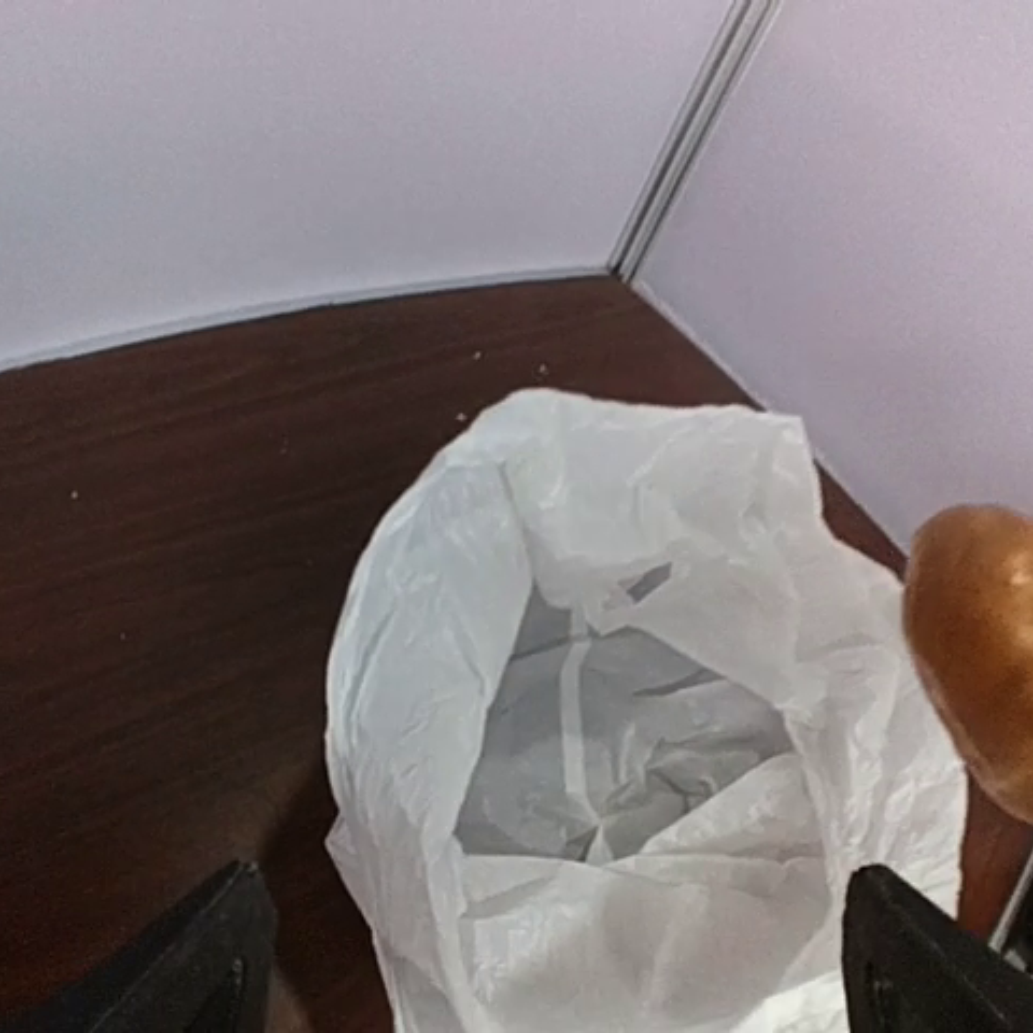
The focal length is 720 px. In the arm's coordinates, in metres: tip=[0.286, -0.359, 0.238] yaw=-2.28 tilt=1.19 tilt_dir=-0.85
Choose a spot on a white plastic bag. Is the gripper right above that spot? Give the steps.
White plastic bag: pixel (633, 722)
Where the gripper would land: (441, 979)
Gap right in the picture ≈ 0.127 m
Gap up in the picture ≈ 0.173 m
Picture right, in the arm's axes = (cos(yaw), sin(yaw)) = (cos(-2.28), sin(-2.28)) = (-0.651, -0.759)
Picture up, in the arm's axes = (-sin(yaw), cos(yaw)) = (0.759, -0.651)
Move = gap right · picture right + gap up · picture up = 0.127 · (-0.651, -0.759) + 0.173 · (0.759, -0.651) = (0.049, -0.209) m
Goal = tip + move = (0.286, -0.359) + (0.049, -0.209) = (0.335, -0.568) m
Length of the move = √(0.049² + (-0.209)²) = 0.215 m
Lined up (within 0.02 m)? 0.215 ≥ 0.02, so no
